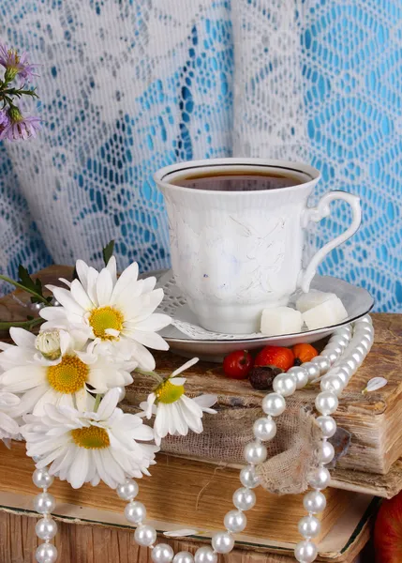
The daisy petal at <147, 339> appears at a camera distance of 59.5 cm.
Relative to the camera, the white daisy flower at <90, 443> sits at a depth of 57.9 cm.
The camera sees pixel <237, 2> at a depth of 77.3 cm.
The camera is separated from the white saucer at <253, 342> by 63.0 cm.
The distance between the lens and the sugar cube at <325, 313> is 64.7 cm.
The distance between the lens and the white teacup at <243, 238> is 64.0 cm.
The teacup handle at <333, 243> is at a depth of 66.4 cm.
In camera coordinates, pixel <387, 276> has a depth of 81.4 cm.
